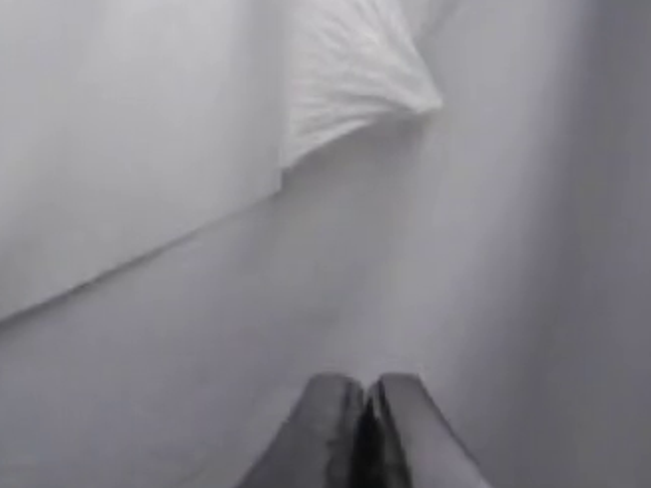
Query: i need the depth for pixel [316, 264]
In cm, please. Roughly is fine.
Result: 117
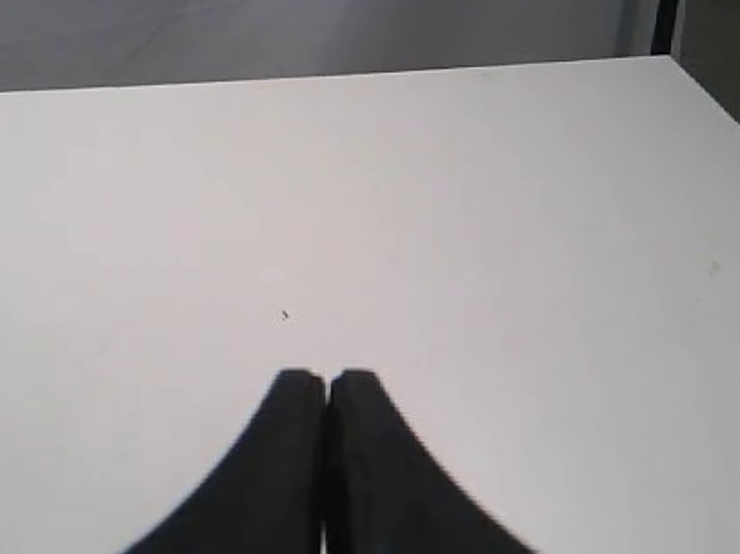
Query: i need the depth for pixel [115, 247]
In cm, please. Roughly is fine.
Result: 48
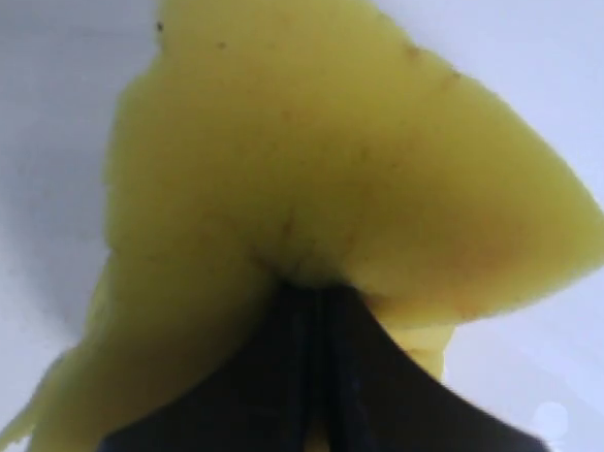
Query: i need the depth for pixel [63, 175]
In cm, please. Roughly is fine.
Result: 14
